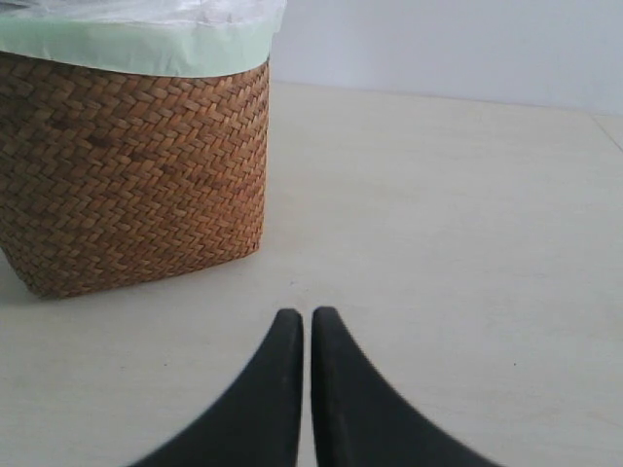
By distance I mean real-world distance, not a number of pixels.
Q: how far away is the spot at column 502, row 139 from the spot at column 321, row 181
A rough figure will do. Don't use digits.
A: twenty-five centimetres
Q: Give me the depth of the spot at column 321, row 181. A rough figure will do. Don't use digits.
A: forty-seven centimetres
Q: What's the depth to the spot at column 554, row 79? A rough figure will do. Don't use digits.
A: sixty-two centimetres
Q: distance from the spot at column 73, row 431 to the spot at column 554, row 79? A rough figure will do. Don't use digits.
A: sixty-four centimetres
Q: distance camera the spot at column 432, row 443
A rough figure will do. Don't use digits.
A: seven centimetres
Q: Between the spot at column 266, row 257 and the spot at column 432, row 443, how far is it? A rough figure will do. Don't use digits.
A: thirty-two centimetres
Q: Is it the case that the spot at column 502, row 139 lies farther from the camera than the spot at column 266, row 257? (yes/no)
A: yes
